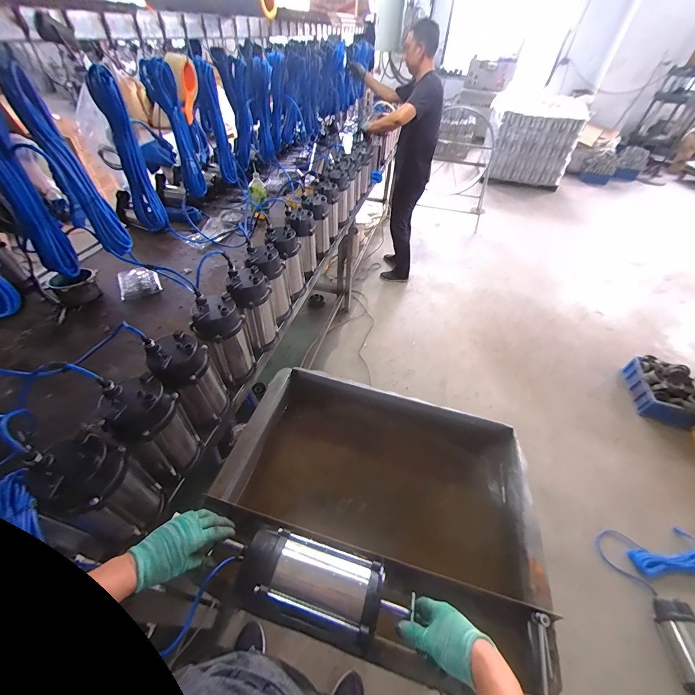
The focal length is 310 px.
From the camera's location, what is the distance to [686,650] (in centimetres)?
107.1

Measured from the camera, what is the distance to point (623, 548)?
133.0 centimetres

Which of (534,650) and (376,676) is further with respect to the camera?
(376,676)

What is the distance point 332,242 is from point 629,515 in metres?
1.931

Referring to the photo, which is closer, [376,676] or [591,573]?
[376,676]

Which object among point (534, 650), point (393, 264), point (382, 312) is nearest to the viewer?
point (534, 650)

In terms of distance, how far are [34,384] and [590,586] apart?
209.4cm

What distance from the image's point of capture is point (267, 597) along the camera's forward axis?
51.8 cm

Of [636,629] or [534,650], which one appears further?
[636,629]

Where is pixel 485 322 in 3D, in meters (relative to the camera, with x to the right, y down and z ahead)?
(1.041, -0.188, 2.316)

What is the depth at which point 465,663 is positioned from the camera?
1.373ft

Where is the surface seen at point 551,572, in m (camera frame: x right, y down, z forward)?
(0.860, 0.950, 1.296)

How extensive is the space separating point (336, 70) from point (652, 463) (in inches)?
111.41

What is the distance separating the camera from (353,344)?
6.981ft

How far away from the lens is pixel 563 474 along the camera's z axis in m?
1.603

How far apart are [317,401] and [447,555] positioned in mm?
565

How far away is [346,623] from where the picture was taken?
0.499 metres

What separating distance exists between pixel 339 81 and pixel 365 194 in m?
0.681

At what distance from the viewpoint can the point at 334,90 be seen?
181.4 centimetres

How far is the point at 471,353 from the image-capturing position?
2.074 m

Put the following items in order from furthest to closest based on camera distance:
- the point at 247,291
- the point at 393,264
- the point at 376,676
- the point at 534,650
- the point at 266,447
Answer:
the point at 393,264, the point at 376,676, the point at 266,447, the point at 247,291, the point at 534,650

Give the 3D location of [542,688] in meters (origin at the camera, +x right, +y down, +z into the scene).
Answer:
(0.330, 0.577, 0.519)

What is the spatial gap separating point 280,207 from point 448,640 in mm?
1792
